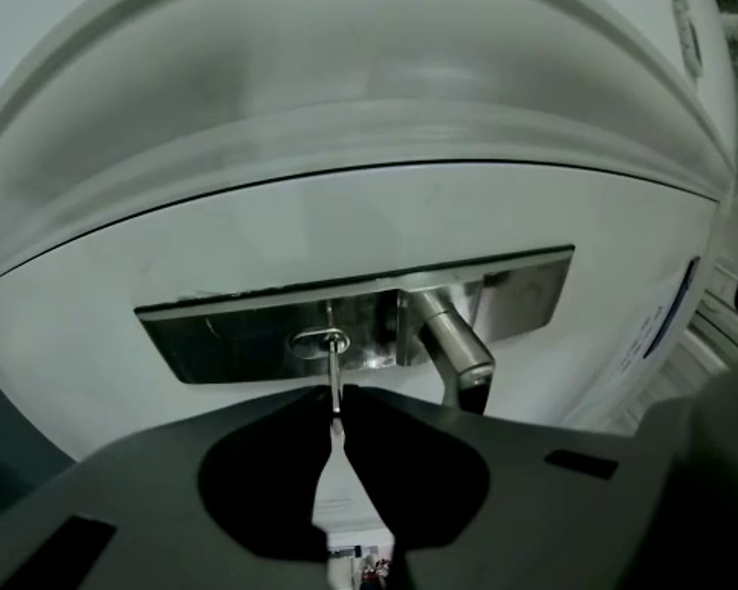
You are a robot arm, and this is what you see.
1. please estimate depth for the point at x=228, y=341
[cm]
Its depth is about 12 cm.
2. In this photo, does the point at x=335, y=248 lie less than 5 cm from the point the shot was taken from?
No.
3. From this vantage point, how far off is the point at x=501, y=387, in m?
0.23 m or so.
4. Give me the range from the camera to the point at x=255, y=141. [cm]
8 cm, roughly.
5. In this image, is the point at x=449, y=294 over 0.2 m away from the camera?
No.
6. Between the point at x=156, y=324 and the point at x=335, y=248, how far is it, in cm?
I get 12 cm.
